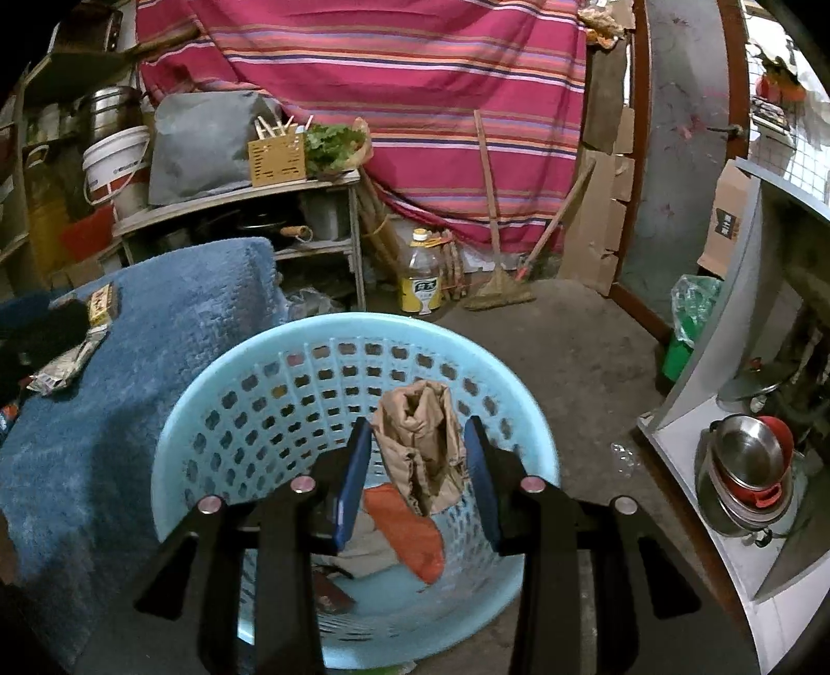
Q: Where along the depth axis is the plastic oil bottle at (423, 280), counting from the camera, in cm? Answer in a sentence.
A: Relative to the camera, the plastic oil bottle at (423, 280) sits at a depth of 108 centimeters.
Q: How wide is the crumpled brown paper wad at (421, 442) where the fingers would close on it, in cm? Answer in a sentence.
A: The true width of the crumpled brown paper wad at (421, 442) is 3 centimeters.
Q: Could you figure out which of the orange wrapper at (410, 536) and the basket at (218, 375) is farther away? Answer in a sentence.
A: Comparing the basket at (218, 375) and the orange wrapper at (410, 536), the more distant object is the orange wrapper.
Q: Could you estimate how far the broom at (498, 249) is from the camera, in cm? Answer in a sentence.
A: Seen from the camera, the broom at (498, 249) lies at a depth of 128 centimeters.
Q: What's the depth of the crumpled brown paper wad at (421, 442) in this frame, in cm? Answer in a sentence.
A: In this image, the depth of the crumpled brown paper wad at (421, 442) is roughly 12 centimeters.
